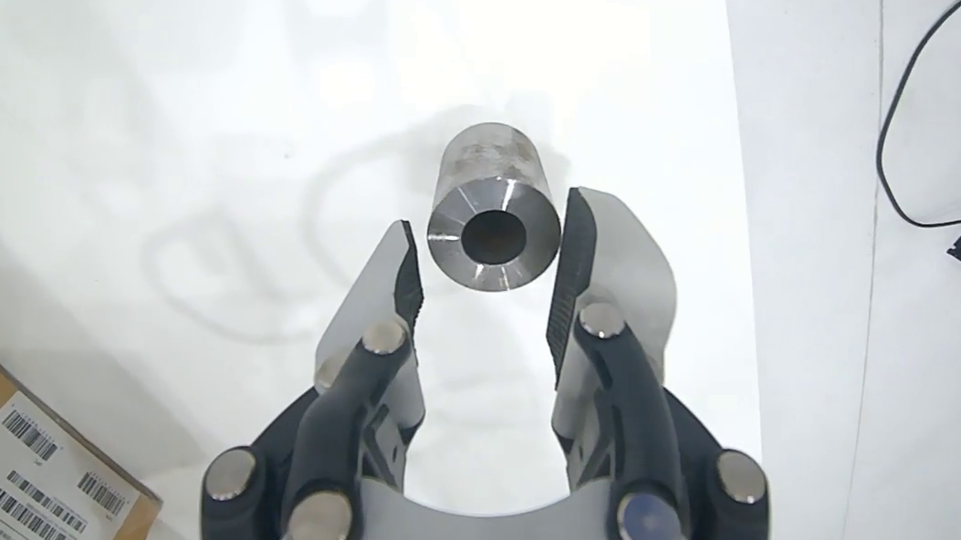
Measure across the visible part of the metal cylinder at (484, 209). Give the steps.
True span ~ 3.2 cm
Edges: (428, 228), (548, 189)
Span in pixels = sqrt((548 - 428)**2 + (228 - 189)**2) = 126 px
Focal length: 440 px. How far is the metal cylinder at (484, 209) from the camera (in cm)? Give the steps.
Distance from the camera = focal length * true span / span in pixels = 440 * 3.2 / 126 = 11.2 cm
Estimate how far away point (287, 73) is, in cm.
14.7
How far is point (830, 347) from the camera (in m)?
0.971
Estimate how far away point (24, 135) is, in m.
0.153
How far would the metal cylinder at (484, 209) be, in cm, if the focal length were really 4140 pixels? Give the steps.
Distance from the camera = focal length * true span / span in pixels = 4140 * 3.2 / 126 = 105.1 cm
